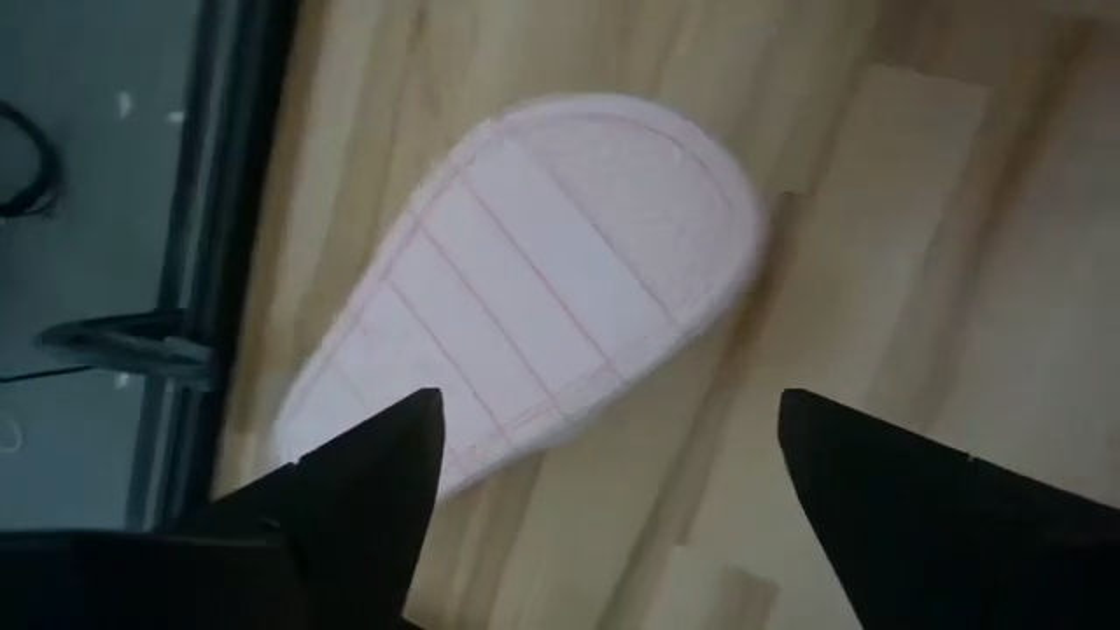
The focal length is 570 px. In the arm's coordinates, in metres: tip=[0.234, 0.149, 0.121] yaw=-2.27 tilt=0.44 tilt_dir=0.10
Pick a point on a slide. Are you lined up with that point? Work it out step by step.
Slide: pixel (545, 279)
Going straight down, the gripper lands at: (669, 371)
Error right in the picture ≈ -0.040 m
Error up in the picture ≈ 0.029 m
Picture right, in the arm's axes = (cos(yaw), sin(yaw)) = (cos(-2.27), sin(-2.27)) = (-0.644, -0.765)
Picture up, in the arm's axes = (-sin(yaw), cos(yaw)) = (0.765, -0.644)
Move = error right · picture right + error up · picture up = -0.040 · (-0.644, -0.765) + 0.029 · (0.765, -0.644) = (0.048, 0.012) m
Goal = tip + move = (0.234, 0.149) + (0.048, 0.012) = (0.282, 0.161) m
Distance to move = √(0.048² + 0.012²) = 0.049 m
Lined up (within 0.02 m)? 0.049 ≥ 0.02, so no
